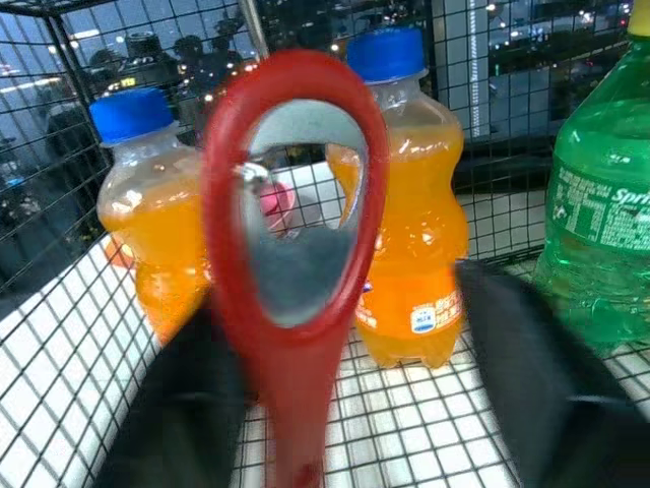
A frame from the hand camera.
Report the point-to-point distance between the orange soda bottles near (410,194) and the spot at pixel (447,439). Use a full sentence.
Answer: Measured point to point, the orange soda bottles near (410,194) and the spot at pixel (447,439) are 11.4 centimetres apart.
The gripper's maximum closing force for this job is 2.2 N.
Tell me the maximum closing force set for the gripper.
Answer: 2.2 N
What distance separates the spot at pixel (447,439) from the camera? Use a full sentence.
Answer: The camera sees the spot at pixel (447,439) at a depth of 18.3 centimetres.
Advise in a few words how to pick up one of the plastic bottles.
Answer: Grip it gently around the middle, keeping it upright.
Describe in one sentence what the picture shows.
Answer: A gripper holds a red-coated metal bottle opener in front of two bottles of orange drink and a green Sprite bottle in a black wire mesh basket.
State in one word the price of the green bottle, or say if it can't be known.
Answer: Unknown
